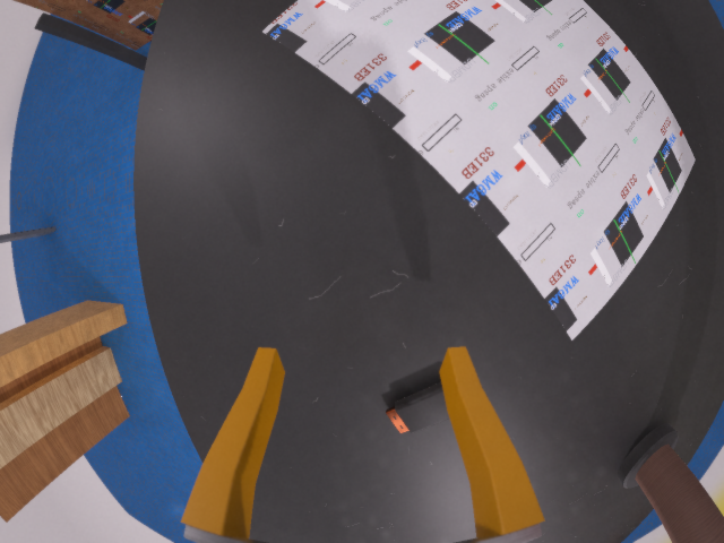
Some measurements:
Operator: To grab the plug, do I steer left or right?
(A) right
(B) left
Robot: A
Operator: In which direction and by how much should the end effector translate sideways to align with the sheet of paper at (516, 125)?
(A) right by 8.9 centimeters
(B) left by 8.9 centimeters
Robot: A
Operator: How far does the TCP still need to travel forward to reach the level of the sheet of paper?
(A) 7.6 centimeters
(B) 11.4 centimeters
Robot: A
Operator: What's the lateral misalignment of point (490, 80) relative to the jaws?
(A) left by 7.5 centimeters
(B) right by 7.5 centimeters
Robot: B
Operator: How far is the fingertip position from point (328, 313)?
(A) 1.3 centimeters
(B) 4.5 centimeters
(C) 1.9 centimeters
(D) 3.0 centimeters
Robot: B
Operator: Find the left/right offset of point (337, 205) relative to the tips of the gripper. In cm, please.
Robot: left by 1.3 centimeters
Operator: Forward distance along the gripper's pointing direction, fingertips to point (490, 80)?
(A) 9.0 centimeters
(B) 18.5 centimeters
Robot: A
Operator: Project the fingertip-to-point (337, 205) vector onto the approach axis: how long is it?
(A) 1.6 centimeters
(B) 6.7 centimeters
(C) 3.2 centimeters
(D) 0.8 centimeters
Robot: B
